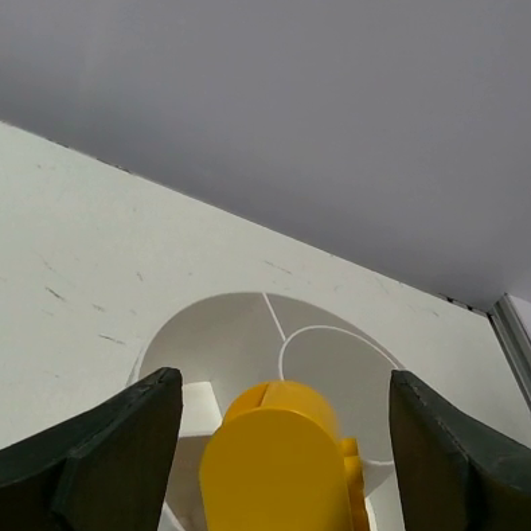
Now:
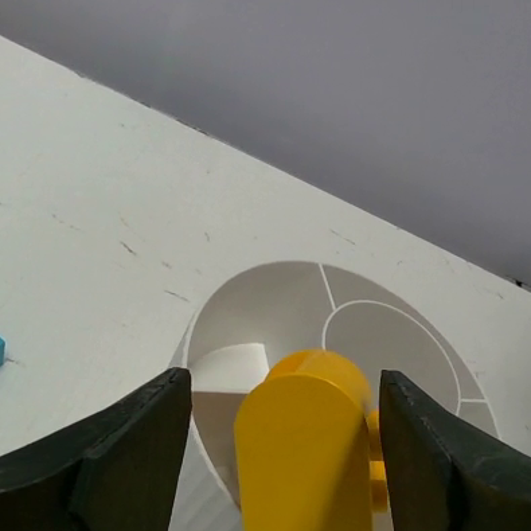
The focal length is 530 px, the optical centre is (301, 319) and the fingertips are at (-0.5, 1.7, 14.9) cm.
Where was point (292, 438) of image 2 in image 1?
[263, 480]
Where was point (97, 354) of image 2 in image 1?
[29, 410]
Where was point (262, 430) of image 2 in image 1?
[230, 475]
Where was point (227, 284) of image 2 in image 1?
[171, 321]
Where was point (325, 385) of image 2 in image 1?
[293, 415]
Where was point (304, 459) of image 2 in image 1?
[278, 501]
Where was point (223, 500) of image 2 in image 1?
out of view
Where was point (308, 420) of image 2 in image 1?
[278, 458]
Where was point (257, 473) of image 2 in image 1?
[227, 524]
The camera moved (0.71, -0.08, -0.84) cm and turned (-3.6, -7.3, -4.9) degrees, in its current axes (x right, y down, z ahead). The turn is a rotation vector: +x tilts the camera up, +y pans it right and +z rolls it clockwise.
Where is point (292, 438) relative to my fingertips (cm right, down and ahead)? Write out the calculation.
Match in image 1: (263, 480)
Lens distortion: small
Corrected for the turn = (263, 480) rotated by (3.6, 7.3, 4.9) degrees = (319, 443)
Shift in x = 319 - 292 = 27 px
Pixels from centre = 319 - 301 = 18 px
Depth = (focal length * move right - pixels from centre * move ahead) / shift = (530 * 0.71 - 18 * (-0.84)) / 27 = (376.3 - (-15.12)) / 27 = 391.42 / 27 = 14.5 cm
Right of the camera = (x - centre x) * depth / focal length = (292 - 301) * 14.5 / 530 = -0.2 cm
Down from the camera = (y - centre y) * depth / focal length = (438 - 319) * 14.5 / 530 = 3.3 cm
Offset = (right, down, depth) - fingertips = (-0.2, 3.3, 14.5) - (-0.5, 1.7, 14.9) = (0.3, 1.6, -0.4) cm
If I closed now, would that point be between the fingertips? yes
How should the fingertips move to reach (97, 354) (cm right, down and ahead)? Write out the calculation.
Match in image 1: (29, 410)
Lens distortion: small
Corrected for the turn = (29, 410) rotated by (3.6, 7.3, 4.9) degrees = (106, 353)
Shift in x = 106 - 97 = 9 px, too small to triangulate
Depth by eye: about 28.1 cm
Right of the camera = (x - centre x) * depth / focal length = (97 - 301) * 28.1 / 530 = -10.8 cm
Down from the camera = (y - centre y) * depth / focal length = (354 - 319) * 28.1 / 530 = 1.9 cm
Offset = (right, down, depth) - fingertips = (-10.8, 1.9, 28.1) - (-0.5, 1.7, 14.9) = (-10.3, 0.2, 13.2) cm
If I closed now, would that point be between the fingertips? no
